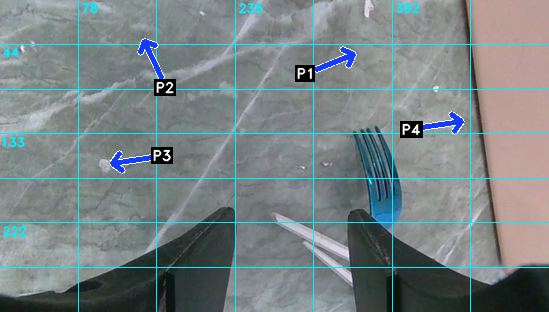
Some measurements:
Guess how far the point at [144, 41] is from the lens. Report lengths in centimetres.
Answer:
13.8 cm.
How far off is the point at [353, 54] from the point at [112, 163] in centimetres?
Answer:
About 12.2 cm, straight-line.
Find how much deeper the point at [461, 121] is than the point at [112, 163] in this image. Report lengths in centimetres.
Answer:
11.5 cm behind.
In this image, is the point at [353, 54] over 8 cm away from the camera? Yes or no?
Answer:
Yes
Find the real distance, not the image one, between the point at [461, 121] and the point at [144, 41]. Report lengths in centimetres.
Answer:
It's about 21.2 cm.
